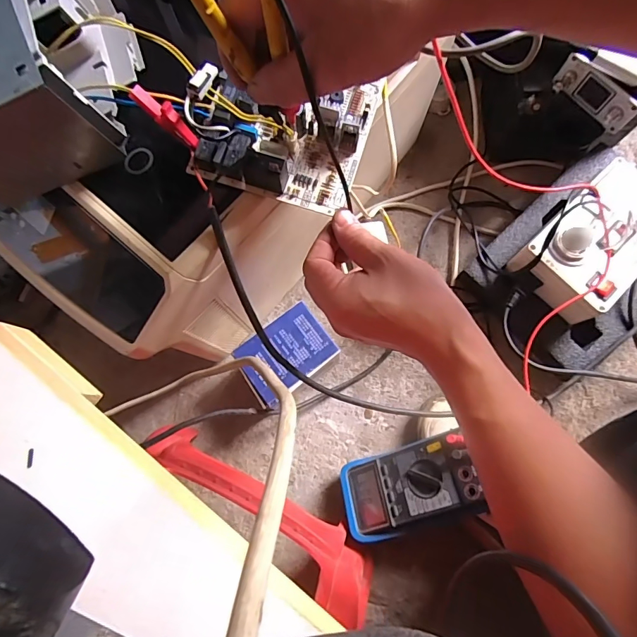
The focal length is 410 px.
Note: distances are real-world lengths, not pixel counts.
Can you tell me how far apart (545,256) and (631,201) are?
0.146 metres

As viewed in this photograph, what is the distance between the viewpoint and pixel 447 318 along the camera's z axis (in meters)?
0.265

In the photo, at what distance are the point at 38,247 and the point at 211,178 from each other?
2.003ft

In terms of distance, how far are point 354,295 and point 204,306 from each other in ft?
0.549

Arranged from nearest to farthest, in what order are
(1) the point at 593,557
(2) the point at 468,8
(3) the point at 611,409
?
(2) the point at 468,8
(1) the point at 593,557
(3) the point at 611,409

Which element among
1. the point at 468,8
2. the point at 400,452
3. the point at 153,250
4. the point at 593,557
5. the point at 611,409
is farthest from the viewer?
the point at 611,409

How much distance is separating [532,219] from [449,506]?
39.2 cm

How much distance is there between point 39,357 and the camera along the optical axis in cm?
16.9

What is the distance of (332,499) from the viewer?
0.554 m

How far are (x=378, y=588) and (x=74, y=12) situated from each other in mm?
668

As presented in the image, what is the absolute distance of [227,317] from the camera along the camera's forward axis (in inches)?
17.67

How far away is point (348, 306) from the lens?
275 millimetres

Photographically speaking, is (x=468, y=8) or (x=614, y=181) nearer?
(x=468, y=8)

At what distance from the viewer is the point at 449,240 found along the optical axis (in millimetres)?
627

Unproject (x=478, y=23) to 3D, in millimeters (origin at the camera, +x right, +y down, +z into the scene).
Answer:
(76, -139, 194)

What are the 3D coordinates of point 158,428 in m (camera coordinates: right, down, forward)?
(-0.223, 0.153, 0.574)

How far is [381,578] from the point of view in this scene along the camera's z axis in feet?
1.731

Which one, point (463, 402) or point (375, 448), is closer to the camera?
point (463, 402)

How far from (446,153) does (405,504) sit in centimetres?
52.2

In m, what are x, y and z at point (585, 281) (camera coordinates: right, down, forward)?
(0.323, -0.045, 0.495)

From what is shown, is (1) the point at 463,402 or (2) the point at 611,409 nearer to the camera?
(1) the point at 463,402

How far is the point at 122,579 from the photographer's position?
0.133m

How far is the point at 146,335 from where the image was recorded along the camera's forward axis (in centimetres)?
33.2
